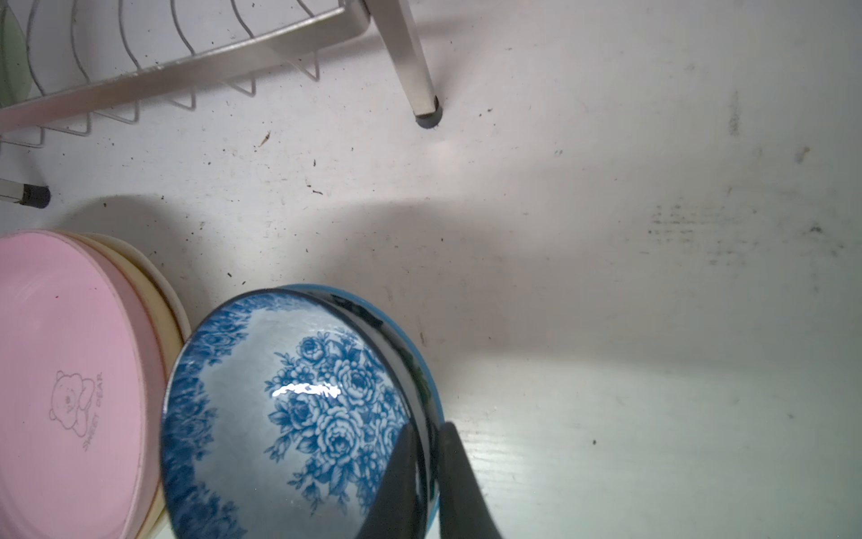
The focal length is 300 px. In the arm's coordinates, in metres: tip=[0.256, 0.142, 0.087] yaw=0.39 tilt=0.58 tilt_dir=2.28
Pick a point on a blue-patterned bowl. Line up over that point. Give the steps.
Blue-patterned bowl: at (288, 412)
Where the gripper would land: (454, 372)
Error right in the image ≈ -0.072 m
Error up in the image ≈ -0.009 m
Image right, in the arm's axes = (cos(yaw), sin(yaw)) = (cos(0.39), sin(0.39)) = (0.925, 0.380)
Image up, in the arm's axes = (-sin(yaw), cos(yaw)) = (-0.380, 0.925)
Move = error right · image right + error up · image up = -0.072 · (0.925, 0.380) + (-0.009) · (-0.380, 0.925) = (-0.063, -0.036) m
New position = tip + move = (0.256, 0.142) + (-0.063, -0.036) = (0.193, 0.106) m
Length of the move = √((-0.063)² + (-0.036)²) = 0.073 m
Lined up before moving (within 0.02 m)? 0.073 ≥ 0.02, so no
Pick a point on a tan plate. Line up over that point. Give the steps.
Tan plate: at (163, 319)
Where the gripper would land: (454, 372)
Error right in the image ≈ -0.156 m
Error up in the image ≈ 0.030 m
Image right, in the arm's axes = (cos(yaw), sin(yaw)) = (cos(0.39), sin(0.39)) = (0.925, 0.380)
Image up, in the arm's axes = (-sin(yaw), cos(yaw)) = (-0.380, 0.925)
Move = error right · image right + error up · image up = -0.156 · (0.925, 0.380) + 0.030 · (-0.380, 0.925) = (-0.156, -0.032) m
New position = tip + move = (0.256, 0.142) + (-0.156, -0.032) = (0.100, 0.110) m
Length of the move = √((-0.156)² + (-0.032)²) = 0.159 m
Lined up before moving (within 0.02 m)? 0.159 ≥ 0.02, so no
